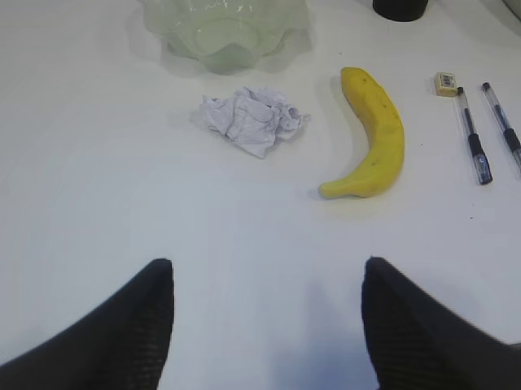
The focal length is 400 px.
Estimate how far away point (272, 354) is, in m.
0.319
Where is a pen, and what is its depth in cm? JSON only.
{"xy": [478, 154], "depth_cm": 44.0}
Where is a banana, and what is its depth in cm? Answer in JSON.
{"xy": [377, 172], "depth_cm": 38.7}
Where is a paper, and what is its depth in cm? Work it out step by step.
Pixel: (252, 118)
Edge pixels: (235, 144), (267, 89)
Apparent size = sqrt((267 - 235)^2 + (144 - 89)^2) = 64 px
Actual size ≈ 6.9 cm
Depth = focal length * actual size / apparent size = 400 * 6.9 / 64 = 43.1 cm
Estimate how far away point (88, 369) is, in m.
0.067
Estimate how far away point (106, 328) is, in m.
0.080
